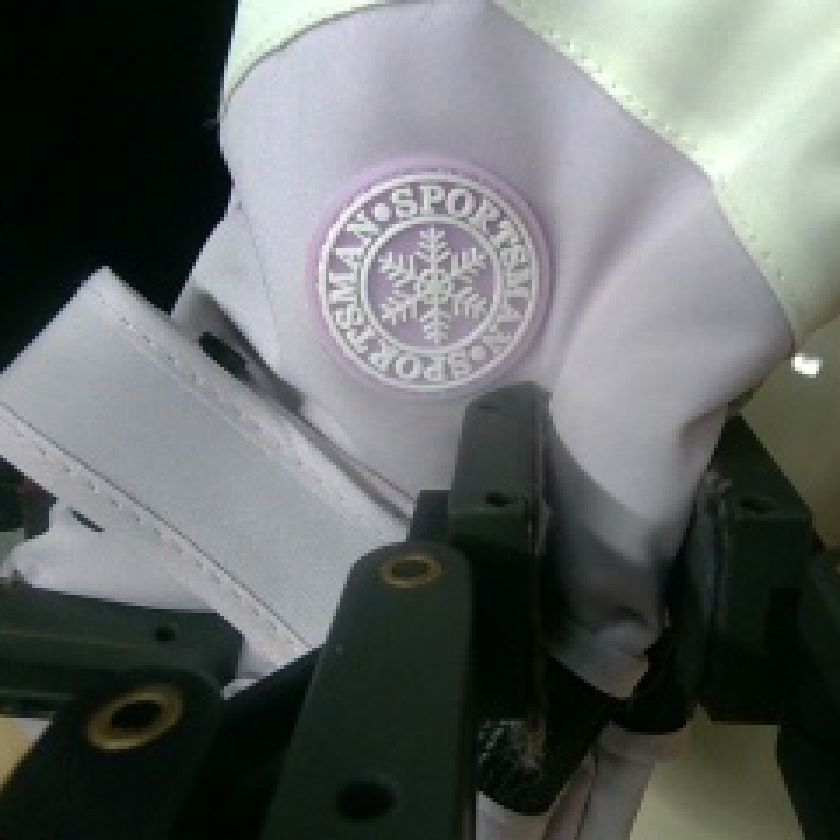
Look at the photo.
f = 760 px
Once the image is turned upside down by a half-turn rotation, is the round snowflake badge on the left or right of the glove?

right

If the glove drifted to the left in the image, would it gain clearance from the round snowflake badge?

no

